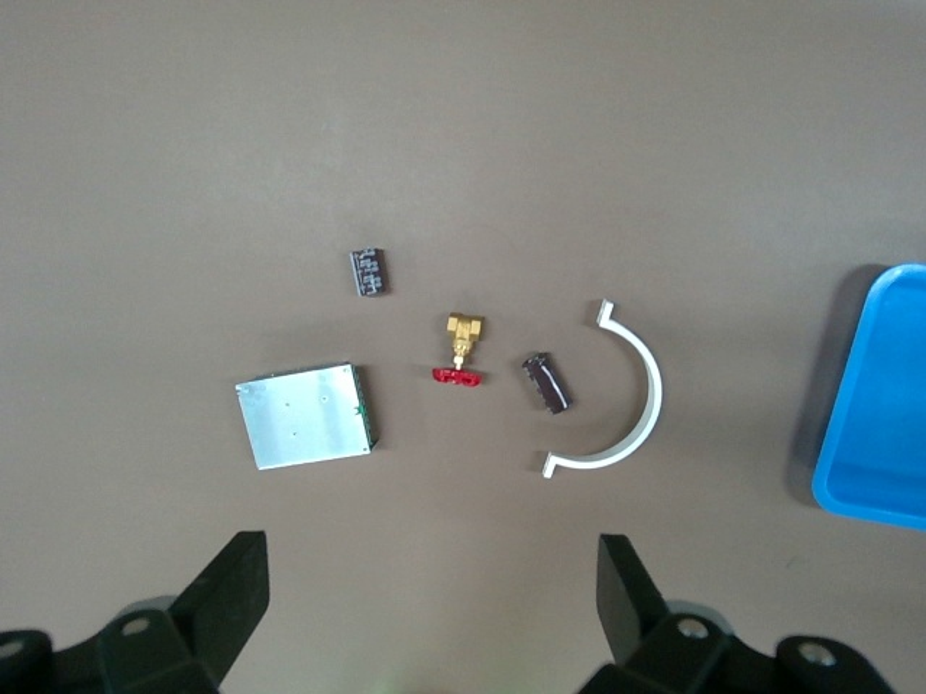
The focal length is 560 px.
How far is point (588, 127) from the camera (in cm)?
55.7
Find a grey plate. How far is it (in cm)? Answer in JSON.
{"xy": [307, 417], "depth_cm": 59.7}
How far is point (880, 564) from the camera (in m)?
0.62
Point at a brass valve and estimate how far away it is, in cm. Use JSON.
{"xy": [462, 347], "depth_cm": 58.1}
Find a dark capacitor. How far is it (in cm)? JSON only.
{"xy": [544, 383], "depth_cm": 58.4}
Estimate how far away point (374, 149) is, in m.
0.58
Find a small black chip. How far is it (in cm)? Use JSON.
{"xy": [371, 271], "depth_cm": 57.8}
